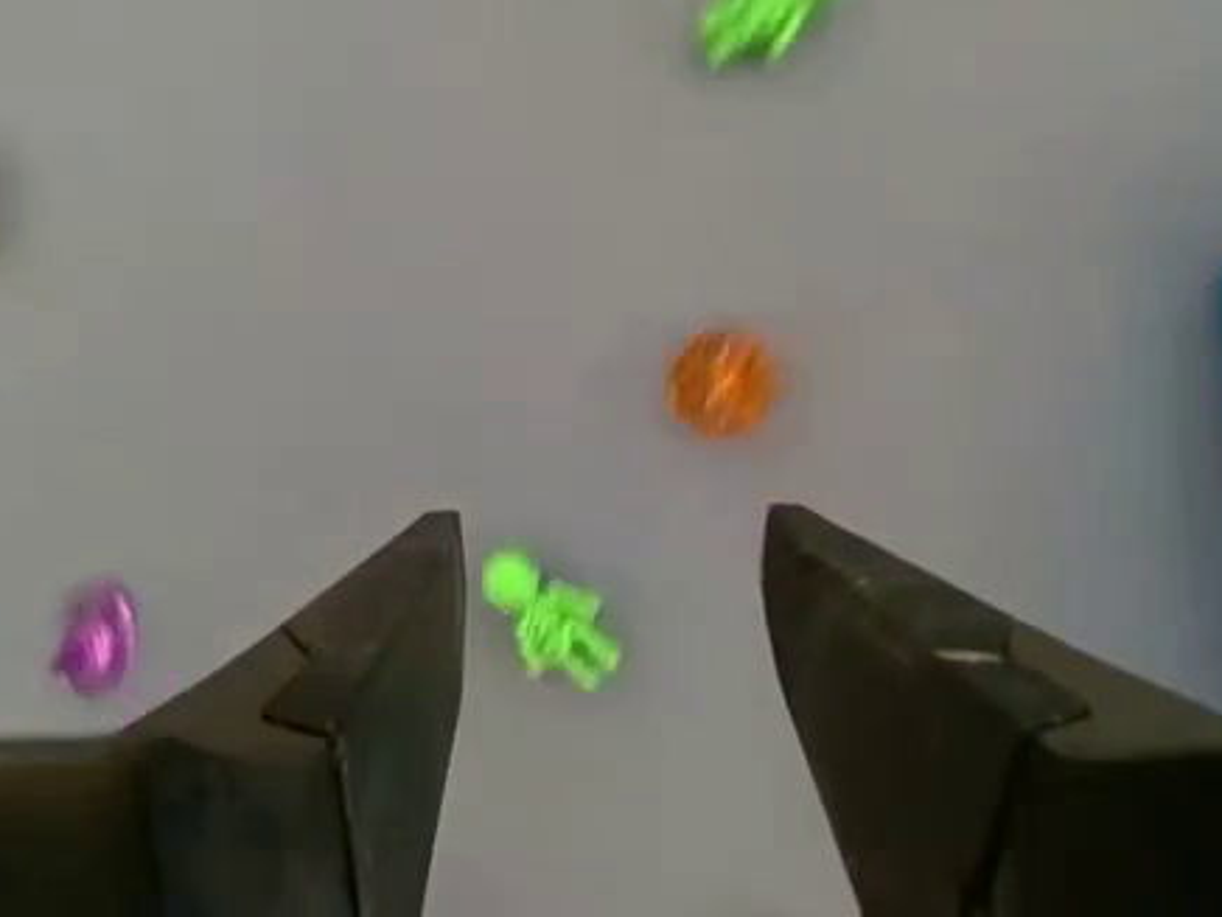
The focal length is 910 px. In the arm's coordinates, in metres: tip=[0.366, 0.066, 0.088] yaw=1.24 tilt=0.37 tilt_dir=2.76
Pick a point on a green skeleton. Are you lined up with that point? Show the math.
Green skeleton: pixel (556, 609)
Spot straight below the gripper: (563, 498)
Error right in the image: about -0.001 m
Error up in the image: about -0.024 m
Image right, in the arm's axes = (cos(yaw), sin(yaw)) = (cos(1.24), sin(1.24)) = (0.325, 0.946)
Image up, in the arm's axes = (-sin(yaw), cos(yaw)) = (-0.946, 0.325)
Move = error right * image right + error up * image up = -0.001 * (0.325, 0.946) + (-0.024) * (-0.946, 0.325) = (0.022, -0.009) m
Goal = tip + move = (0.366, 0.066) + (0.022, -0.009) = (0.388, 0.057) m
Length of the move = sqrt(0.022^2 + (-0.009)^2) = 0.024 m
Lined up (within 0.02 m)? 0.024 >= 0.02, so no
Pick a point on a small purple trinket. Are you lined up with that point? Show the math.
Small purple trinket: pixel (93, 660)
Spot straight below the gripper: (563, 498)
Error right in the image: about -0.103 m
Error up in the image: about -0.034 m
Image right, in the arm's axes = (cos(yaw), sin(yaw)) = (cos(1.24), sin(1.24)) = (0.325, 0.946)
Image up, in the arm's axes = (-sin(yaw), cos(yaw)) = (-0.946, 0.325)
Move = error right * image right + error up * image up = -0.103 * (0.325, 0.946) + (-0.034) * (-0.946, 0.325) = (-0.001, -0.108) m
Goal = tip + move = (0.366, 0.066) + (-0.001, -0.108) = (0.365, -0.042) m
Length of the move = sqrt((-0.001)^2 + (-0.108)^2) = 0.108 m
Lined up (within 0.02 m)? 0.108 >= 0.02, so no
